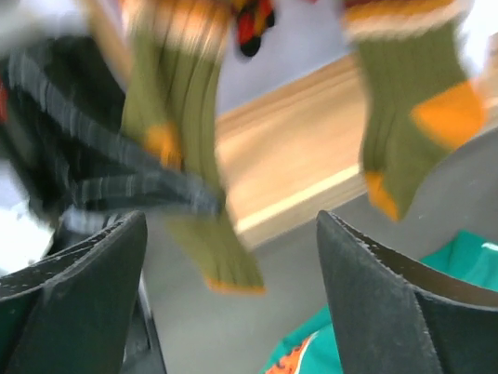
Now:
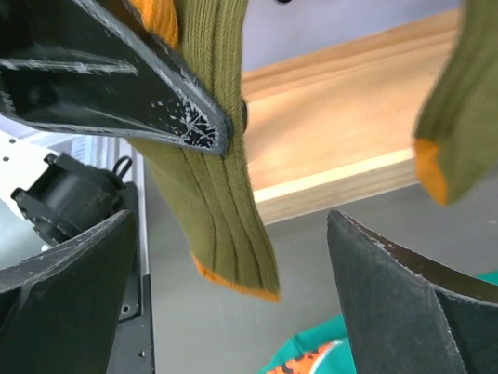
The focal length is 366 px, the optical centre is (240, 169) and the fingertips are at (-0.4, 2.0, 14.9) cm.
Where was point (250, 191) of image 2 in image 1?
[233, 229]
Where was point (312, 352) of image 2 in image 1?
[298, 346]
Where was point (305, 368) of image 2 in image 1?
[294, 361]
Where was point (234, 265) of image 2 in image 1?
[232, 276]
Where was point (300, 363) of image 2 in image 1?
[290, 357]
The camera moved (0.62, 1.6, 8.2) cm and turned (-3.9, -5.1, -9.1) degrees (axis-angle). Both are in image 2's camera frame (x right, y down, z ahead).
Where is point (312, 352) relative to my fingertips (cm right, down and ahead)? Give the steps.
Same point in image 1: (298, 346)
Lens distortion: small
Without the rotation = (298, 346) rotated by (3.9, 5.1, 9.1) degrees = (303, 328)
Shift in y = 328 - 352 = -24 px
Pixels from centre = 328 - 169 = 159 px
Depth = (focal length · move down - pixels from centre · move ahead) / shift = (366 · 1.6 - 159 · 8.2) / (-24) = (585.6 - 1303.8) / (-24) = -718.2 / (-24) = 29.9 cm
Right of the camera = (x - centre x) · depth / focal length = (312 - 240) · 29.9 / 366 = 5.9 cm
Down from the camera = (y - centre y) · depth / focal length = (352 - 169) · 29.9 / 366 = 14.9 cm
From the fingertips = (right, down, depth) - fingertips = (5.9, 14.9, 29.9) - (-0.4, 2.0, 14.9) = (6.3, 12.9, 15.0) cm
Between the fingers? no
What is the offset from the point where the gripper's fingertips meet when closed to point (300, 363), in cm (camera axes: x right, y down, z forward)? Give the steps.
Same point in image 1: (290, 357)
Lens distortion: small
Without the rotation = (290, 357) rotated by (3.9, 5.1, 9.1) degrees = (293, 337)
Shift in y = 337 - 363 = -26 px
Pixels from centre = 337 - 169 = 168 px
Depth = (focal length · move down - pixels from centre · move ahead) / shift = (366 · 1.6 - 168 · 8.2) / (-26) = (585.6 - 1377.6) / (-26) = -792 / (-26) = 30.5 cm
Right of the camera ≈ 5.1 cm
Down from the camera ≈ 16.3 cm
From the fingertips = (right, down, depth) - fingertips = (5.1, 16.3, 30.5) - (-0.4, 2.0, 14.9) = (5.5, 14.3, 15.6) cm
Between the fingers? no
